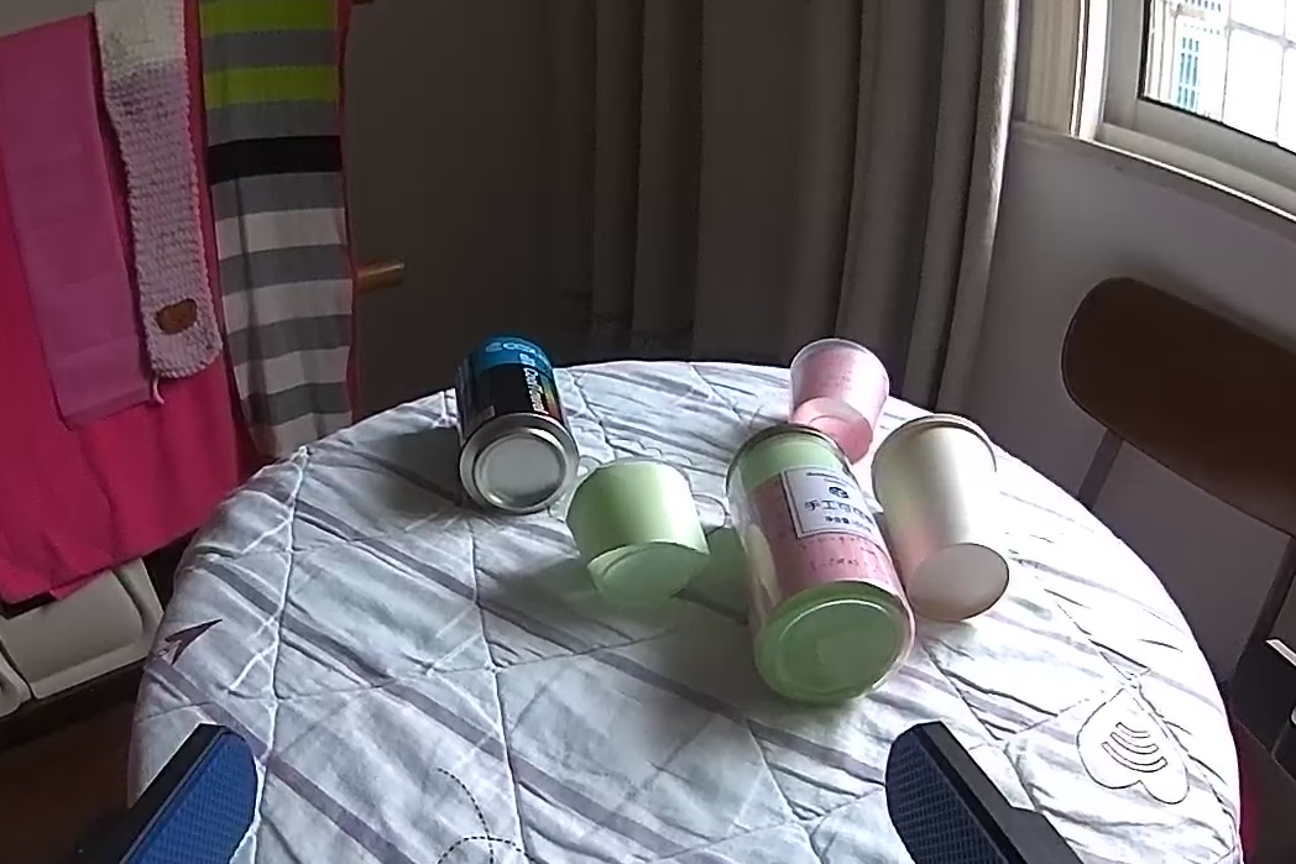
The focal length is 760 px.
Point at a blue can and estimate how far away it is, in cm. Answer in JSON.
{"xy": [516, 440], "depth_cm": 39.5}
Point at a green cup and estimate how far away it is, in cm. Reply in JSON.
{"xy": [636, 533], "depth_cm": 33.0}
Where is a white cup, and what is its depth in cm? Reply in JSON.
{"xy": [942, 514], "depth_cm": 32.9}
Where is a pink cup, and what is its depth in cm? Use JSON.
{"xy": [837, 397], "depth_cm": 43.2}
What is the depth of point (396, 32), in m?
1.187
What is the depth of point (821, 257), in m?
0.969
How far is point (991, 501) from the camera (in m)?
0.335
